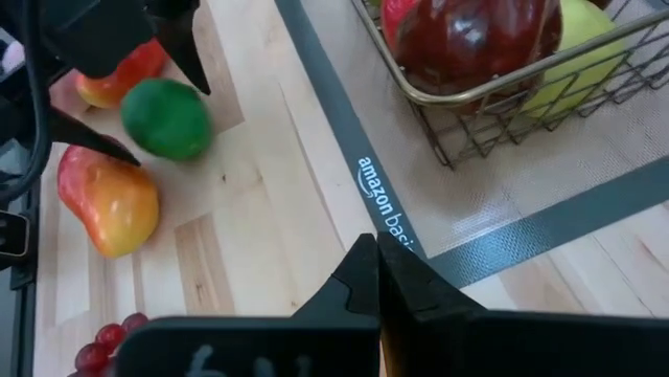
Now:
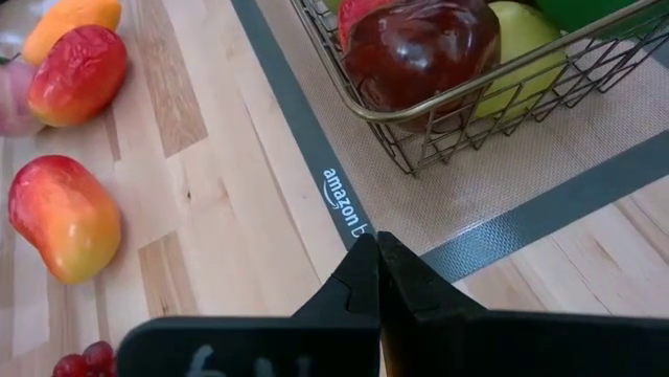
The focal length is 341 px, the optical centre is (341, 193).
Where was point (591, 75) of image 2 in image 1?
[646, 70]
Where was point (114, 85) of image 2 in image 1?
[155, 69]
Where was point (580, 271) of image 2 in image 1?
[623, 272]
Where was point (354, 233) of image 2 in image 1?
[388, 222]
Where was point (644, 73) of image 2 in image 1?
out of view
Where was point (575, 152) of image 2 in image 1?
[622, 150]
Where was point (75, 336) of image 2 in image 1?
[114, 307]
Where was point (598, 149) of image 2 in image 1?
[648, 148]
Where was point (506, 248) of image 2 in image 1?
[544, 245]
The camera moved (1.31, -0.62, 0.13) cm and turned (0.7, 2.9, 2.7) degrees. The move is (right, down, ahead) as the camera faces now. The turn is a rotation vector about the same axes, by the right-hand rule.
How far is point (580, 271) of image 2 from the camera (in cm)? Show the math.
In image 1: (623, 272)
Lens distortion: small
Corrected for the turn = (623, 272) rotated by (-0.7, -2.9, -2.7) degrees = (599, 261)
Shift in x = 599 − 580 = 19 px
Pixels from centre = 599 − 341 = 258 px
Depth = (focal length × move right − pixels from centre × move ahead) / shift = (341 × 1.31 − 258 × 0.13) / 19 = (446.71 − 33.54) / 19 = 413.17 / 19 = 21.7 cm
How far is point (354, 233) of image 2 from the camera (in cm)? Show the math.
In image 1: (388, 222)
Lens distortion: small
Corrected for the turn = (388, 222) rotated by (-0.7, -2.9, -2.7) degrees = (372, 224)
Shift in x = 372 − 354 = 18 px
Pixels from centre = 372 − 341 = 31 px
Depth = (focal length × move right − pixels from centre × move ahead) / shift = (341 × 1.31 − 31 × 0.13) / 18 = (446.71 − 4.03) / 18 = 442.68 / 18 = 24.6 cm
